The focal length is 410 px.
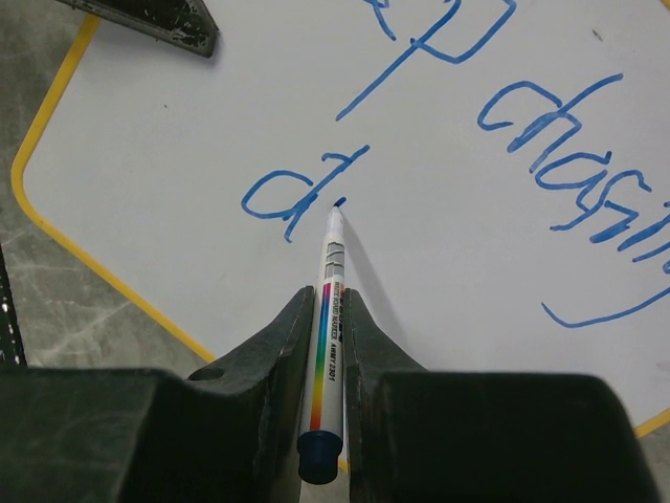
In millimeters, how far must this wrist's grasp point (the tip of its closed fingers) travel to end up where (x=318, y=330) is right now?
27

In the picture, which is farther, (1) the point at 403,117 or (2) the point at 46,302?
(2) the point at 46,302

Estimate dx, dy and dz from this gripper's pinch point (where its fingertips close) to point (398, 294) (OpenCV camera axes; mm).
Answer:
(35, 6, 68)

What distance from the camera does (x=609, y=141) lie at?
179 mm

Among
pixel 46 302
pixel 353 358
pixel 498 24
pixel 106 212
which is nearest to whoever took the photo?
pixel 353 358

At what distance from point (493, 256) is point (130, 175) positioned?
0.191 meters

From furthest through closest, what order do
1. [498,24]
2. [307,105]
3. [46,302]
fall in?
[46,302] → [307,105] → [498,24]

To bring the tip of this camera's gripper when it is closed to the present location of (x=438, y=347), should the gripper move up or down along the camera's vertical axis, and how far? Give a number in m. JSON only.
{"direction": "down", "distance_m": 0.035}

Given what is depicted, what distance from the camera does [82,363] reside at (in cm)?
28.7

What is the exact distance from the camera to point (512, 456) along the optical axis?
0.031 metres

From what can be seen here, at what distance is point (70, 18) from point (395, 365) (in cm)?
40.5

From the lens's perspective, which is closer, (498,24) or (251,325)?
(498,24)

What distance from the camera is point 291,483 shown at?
0.092 m

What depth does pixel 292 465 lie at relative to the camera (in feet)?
0.305

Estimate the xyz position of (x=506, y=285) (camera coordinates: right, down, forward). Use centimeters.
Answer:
(8.3, 1.8, 20.8)

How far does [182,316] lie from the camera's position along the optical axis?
0.779 ft

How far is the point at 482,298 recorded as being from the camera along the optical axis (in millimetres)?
212

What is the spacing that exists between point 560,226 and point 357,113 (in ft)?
0.361

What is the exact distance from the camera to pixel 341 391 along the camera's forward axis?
4.10 inches

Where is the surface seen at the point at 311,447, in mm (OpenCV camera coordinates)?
(-7, 44, 90)

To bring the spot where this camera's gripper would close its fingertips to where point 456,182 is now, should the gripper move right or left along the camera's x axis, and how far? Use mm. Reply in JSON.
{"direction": "right", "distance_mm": 59}

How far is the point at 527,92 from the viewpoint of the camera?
0.582 ft

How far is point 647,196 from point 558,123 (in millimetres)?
54

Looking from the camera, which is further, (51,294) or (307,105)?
(51,294)

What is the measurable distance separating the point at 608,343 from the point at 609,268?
0.137ft

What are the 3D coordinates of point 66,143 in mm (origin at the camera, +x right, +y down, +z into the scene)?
(-144, -55, 212)

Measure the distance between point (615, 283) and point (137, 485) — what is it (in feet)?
0.738
